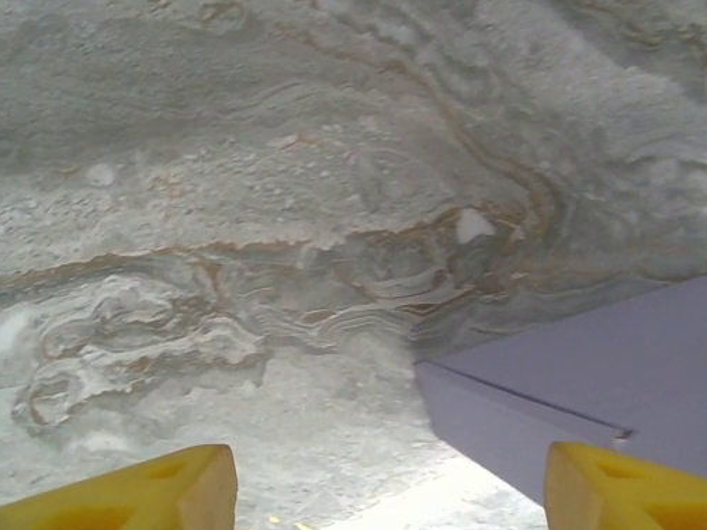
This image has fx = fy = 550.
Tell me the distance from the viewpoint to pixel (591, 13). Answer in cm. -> Around 31.5 cm.
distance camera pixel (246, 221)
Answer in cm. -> That's 26.0 cm.
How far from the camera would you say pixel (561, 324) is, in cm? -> Roughly 28.7 cm.
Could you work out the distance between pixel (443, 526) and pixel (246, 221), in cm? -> roughly 18.1 cm
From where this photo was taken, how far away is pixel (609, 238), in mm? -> Roughly 311 mm from the viewpoint.
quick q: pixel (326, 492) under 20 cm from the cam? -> No
